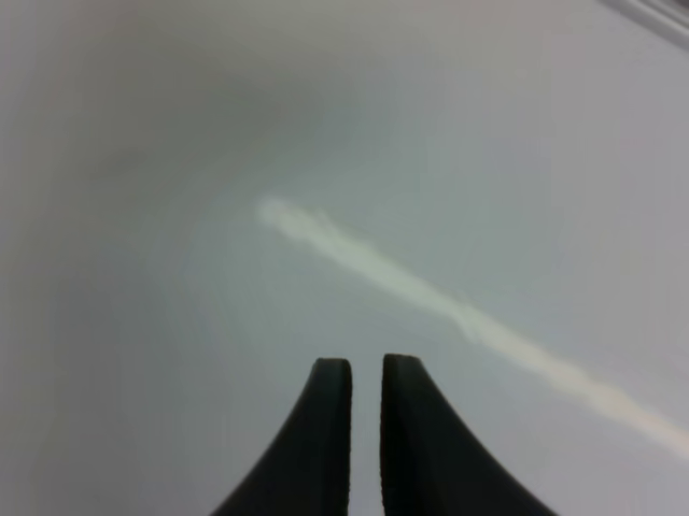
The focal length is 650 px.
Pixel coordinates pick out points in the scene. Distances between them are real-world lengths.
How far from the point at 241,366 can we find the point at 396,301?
7.1 centimetres

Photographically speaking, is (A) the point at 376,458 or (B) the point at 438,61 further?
(B) the point at 438,61

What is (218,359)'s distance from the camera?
0.909 ft

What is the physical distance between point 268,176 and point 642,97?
0.169m

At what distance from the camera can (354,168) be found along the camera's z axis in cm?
29.2

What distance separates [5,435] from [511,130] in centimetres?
25.1

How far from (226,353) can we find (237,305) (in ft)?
0.067

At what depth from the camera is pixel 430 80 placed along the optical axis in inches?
11.79

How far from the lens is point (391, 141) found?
0.966ft

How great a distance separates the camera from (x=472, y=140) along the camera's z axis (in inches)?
11.60

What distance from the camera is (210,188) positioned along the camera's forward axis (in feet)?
0.950

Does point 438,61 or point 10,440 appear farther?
point 438,61

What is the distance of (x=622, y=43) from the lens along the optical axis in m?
0.296

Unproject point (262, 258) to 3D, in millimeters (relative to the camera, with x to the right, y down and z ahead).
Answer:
(-37, 0, 285)

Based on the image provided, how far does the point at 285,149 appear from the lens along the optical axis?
0.962 ft

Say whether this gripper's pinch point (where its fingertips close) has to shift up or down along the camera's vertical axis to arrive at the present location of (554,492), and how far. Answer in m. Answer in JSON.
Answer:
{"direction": "down", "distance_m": 0.065}

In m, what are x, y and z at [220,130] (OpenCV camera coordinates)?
(-0.057, -0.058, 0.294)

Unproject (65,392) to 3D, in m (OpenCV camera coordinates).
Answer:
(-0.117, 0.056, 0.274)

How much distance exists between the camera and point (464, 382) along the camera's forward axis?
0.276 meters

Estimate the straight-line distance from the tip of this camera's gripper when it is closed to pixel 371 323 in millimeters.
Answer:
161

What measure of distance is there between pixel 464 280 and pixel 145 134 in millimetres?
154

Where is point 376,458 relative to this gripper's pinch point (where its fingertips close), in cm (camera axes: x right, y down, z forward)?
(1.0, 5.3, 15.3)

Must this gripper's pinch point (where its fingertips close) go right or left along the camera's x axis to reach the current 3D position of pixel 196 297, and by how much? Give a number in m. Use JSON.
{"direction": "left", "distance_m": 0.067}

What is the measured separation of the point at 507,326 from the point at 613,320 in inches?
1.68
